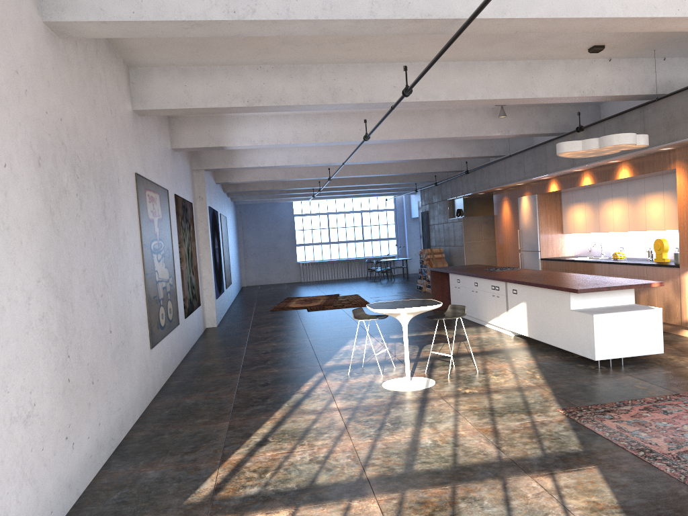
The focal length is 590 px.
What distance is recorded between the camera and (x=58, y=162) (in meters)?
4.42

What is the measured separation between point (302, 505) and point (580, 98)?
672 centimetres

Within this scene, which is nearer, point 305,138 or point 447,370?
point 447,370

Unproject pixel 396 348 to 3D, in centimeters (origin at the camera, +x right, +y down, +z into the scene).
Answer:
(42, 120, 926)

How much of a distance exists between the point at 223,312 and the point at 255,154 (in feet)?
14.3

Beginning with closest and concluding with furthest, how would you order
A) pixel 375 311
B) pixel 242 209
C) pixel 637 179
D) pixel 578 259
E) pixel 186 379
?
pixel 375 311 → pixel 186 379 → pixel 637 179 → pixel 578 259 → pixel 242 209

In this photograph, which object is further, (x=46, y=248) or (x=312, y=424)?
(x=312, y=424)

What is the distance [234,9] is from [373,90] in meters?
3.30

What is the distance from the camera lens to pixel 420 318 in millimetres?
12321

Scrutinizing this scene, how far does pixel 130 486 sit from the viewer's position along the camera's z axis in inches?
176

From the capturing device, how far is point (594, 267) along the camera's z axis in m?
10.9

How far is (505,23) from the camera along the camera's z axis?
5.03 meters

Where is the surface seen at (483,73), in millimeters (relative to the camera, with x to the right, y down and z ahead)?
(1506, -2610, 7865)

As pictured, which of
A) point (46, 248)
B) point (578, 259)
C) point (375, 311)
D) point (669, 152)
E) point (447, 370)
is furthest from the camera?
point (578, 259)

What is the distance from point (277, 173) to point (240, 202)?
8.72 m

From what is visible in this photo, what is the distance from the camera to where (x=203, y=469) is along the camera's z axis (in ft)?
15.5

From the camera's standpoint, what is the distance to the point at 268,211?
26.1 m

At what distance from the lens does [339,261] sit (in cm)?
2668

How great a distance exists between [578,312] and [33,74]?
6178 mm

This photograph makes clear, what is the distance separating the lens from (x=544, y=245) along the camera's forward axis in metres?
13.0

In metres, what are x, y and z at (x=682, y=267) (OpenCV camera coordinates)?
(4.49, -0.06, 8.52)

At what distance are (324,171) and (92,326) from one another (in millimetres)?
11764

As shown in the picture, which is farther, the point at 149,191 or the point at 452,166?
the point at 452,166
